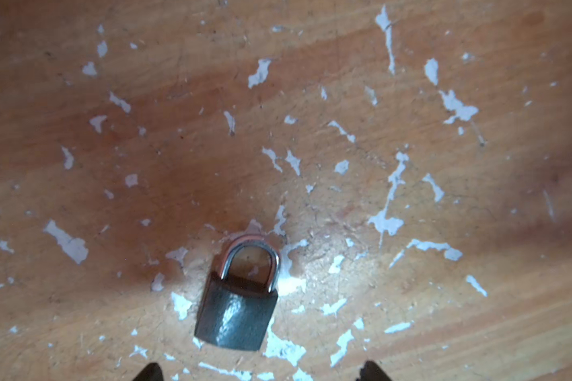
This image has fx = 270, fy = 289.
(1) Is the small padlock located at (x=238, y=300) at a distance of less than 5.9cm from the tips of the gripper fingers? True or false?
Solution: True.
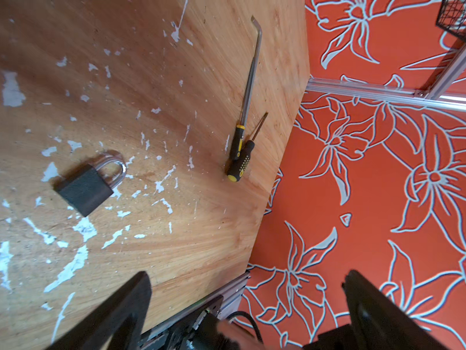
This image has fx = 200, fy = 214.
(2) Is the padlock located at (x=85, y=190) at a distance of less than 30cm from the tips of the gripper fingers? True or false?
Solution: True.
